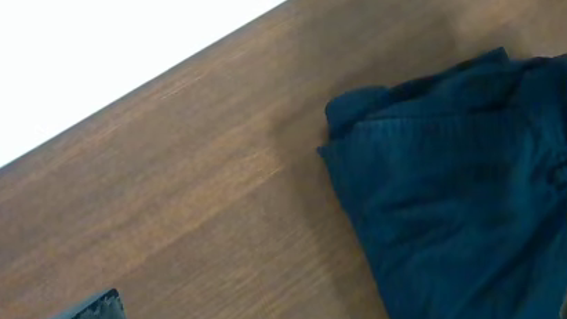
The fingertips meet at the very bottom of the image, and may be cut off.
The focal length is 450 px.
If the end effector travels 0.1 metres straight along where it's pointed, does it stop short of the fabric at 500,216?
Answer:
Yes.
need to line the fingers up with the fabric at 500,216, which way, left or right? Answer in a sentence.
Answer:
Aligning the TCP with the fabric at 500,216 requires a shift to the right.
